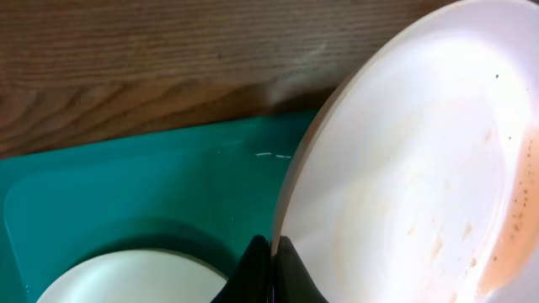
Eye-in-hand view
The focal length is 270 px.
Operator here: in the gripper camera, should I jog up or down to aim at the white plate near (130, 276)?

down

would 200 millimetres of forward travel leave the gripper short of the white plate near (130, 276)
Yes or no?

no

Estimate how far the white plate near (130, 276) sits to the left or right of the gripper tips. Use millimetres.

left 113

